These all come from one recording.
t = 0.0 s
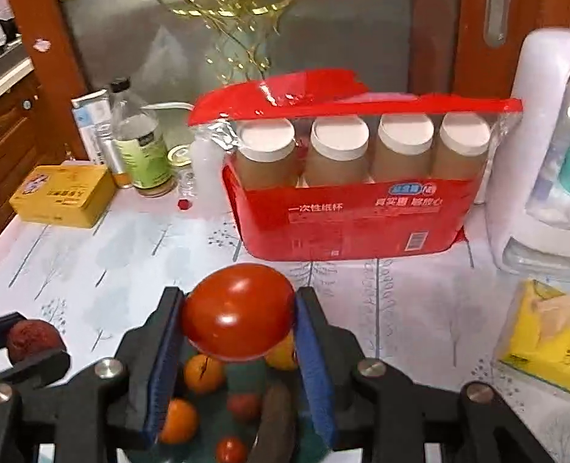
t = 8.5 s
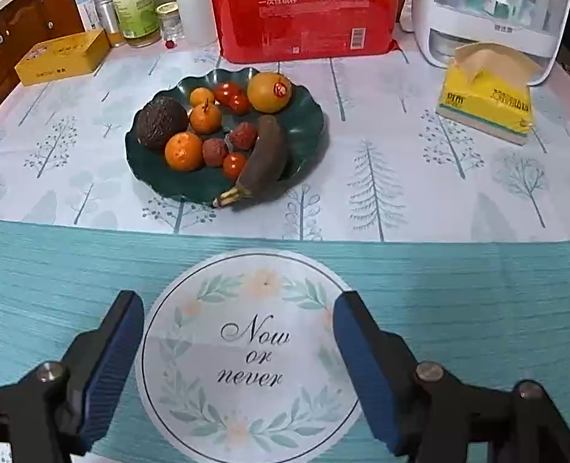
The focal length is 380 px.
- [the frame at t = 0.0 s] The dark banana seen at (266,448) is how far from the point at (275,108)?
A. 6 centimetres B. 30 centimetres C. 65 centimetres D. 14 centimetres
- B
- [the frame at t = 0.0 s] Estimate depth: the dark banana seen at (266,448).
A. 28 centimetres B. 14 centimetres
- A
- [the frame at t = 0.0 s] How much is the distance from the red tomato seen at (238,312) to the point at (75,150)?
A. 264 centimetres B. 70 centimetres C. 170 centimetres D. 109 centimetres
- B
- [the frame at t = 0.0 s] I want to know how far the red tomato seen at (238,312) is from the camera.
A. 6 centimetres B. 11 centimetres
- B
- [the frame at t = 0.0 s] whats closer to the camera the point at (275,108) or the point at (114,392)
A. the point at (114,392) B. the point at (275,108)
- A
